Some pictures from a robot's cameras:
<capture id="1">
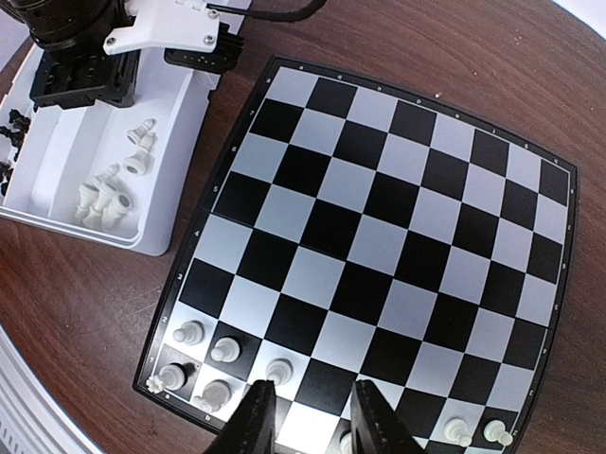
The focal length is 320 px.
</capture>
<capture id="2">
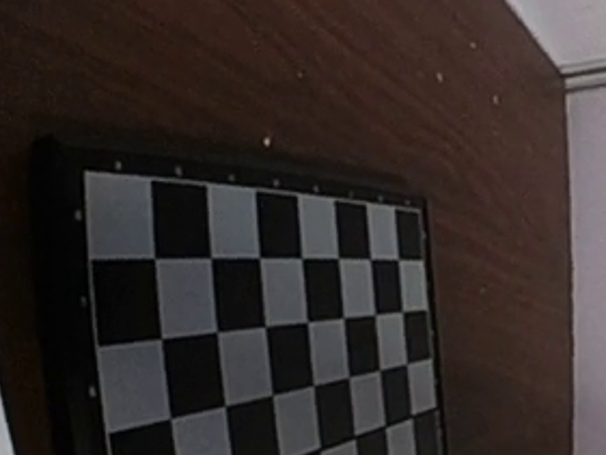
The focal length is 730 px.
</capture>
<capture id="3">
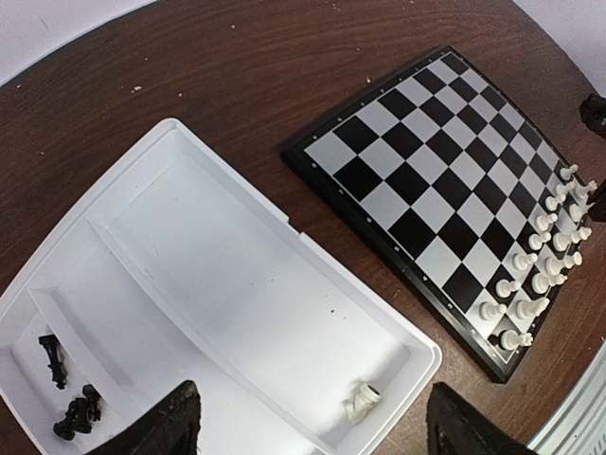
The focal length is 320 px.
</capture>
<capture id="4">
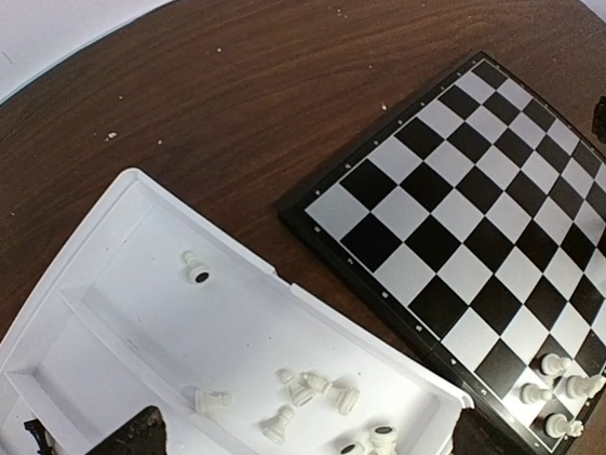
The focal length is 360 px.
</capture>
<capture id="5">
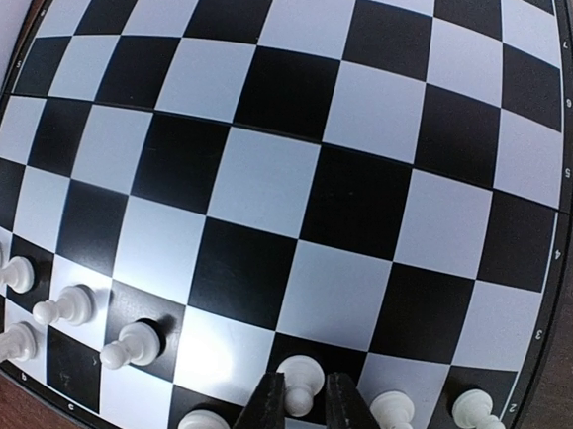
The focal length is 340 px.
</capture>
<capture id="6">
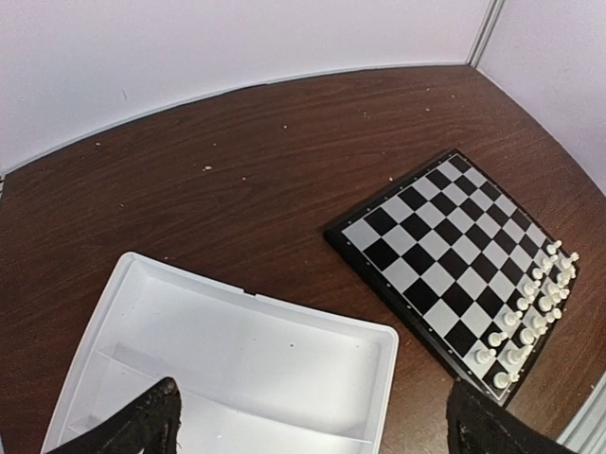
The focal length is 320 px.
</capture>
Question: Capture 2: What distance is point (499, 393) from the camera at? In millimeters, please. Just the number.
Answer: 571

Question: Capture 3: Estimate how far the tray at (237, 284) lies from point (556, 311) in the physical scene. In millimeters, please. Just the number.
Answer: 321

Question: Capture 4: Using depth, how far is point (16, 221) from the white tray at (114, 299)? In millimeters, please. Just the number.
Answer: 149

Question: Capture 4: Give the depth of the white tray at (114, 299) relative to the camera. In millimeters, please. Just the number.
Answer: 243

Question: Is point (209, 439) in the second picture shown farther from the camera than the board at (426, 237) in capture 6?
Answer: nope

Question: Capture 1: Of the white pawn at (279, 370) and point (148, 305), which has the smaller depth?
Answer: white pawn at (279, 370)

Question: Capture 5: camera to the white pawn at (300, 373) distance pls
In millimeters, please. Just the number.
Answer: 99

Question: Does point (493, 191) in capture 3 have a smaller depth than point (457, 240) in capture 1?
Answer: nope

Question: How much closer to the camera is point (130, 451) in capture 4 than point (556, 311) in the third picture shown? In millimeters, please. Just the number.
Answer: 196

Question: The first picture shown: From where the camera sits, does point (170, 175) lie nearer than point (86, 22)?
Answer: nope

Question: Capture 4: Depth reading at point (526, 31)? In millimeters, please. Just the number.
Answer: 367

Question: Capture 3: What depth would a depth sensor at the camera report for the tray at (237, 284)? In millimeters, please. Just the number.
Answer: 237

